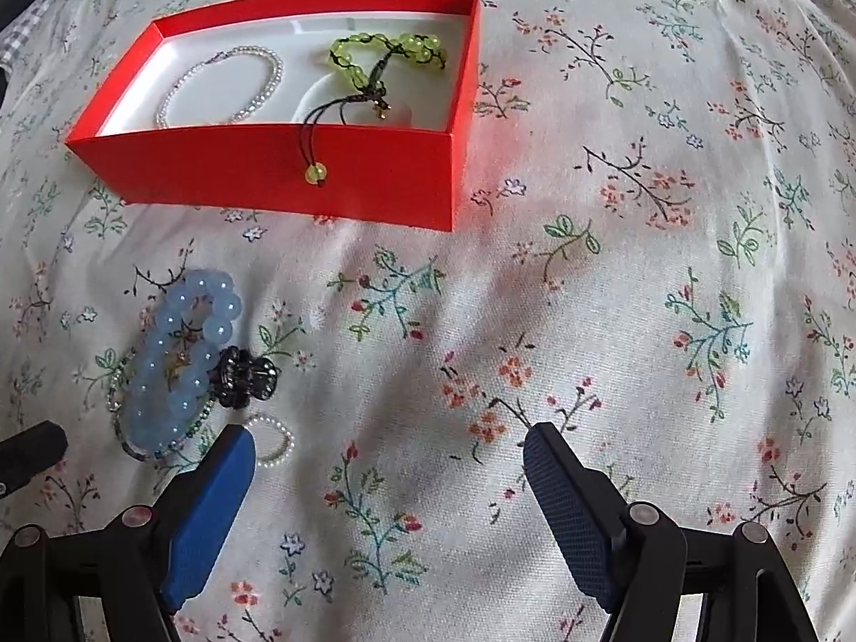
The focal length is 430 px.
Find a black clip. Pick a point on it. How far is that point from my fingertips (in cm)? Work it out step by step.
Where the fingertips would meet: pixel (394, 435), depth ≈ 12.9 cm
Black clip: pixel (245, 377), depth ≈ 14.7 cm
Ahead = object depth − fingertip depth = 14.7 − 12.9 = 1.8 cm
Right of the fingertips ≈ -5.4 cm
Down from the fingertips ≈ -1.5 cm
Straight-line distance = √(ahead² + right² + down²) = √(1.8² + (-5.4)² + (-1.5)²) = 5.9 cm
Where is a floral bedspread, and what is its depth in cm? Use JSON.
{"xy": [697, 246], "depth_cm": 13.8}
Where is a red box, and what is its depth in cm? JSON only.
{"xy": [279, 175], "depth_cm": 14.8}
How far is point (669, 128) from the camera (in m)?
0.16
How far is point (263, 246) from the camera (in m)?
0.17
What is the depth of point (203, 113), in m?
0.16
